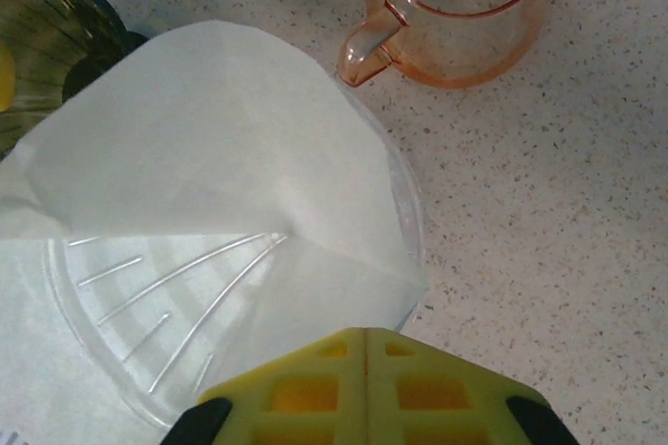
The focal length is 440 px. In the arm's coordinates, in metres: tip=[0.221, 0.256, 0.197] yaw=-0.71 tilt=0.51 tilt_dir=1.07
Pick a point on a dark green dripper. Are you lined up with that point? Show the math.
Dark green dripper: pixel (44, 16)
Spot straight below the gripper: (399, 252)
Error right in the image ≈ -0.188 m
Error up in the image ≈ 0.135 m
Image right, in the arm's axes = (cos(yaw), sin(yaw)) = (cos(-0.71), sin(-0.71)) = (0.758, -0.652)
Image up, in the arm's axes = (-sin(yaw), cos(yaw)) = (0.652, 0.758)
Move = error right × image right + error up × image up = -0.188 × (0.758, -0.652) + 0.135 × (0.652, 0.758) = (-0.054, 0.225) m
Target = tip + move = (0.221, 0.256) + (-0.054, 0.225) = (0.167, 0.481) m
Distance to move = √((-0.054)² + 0.225²) = 0.231 m
Lined up (within 0.02 m)? 0.231 ≥ 0.02, so no
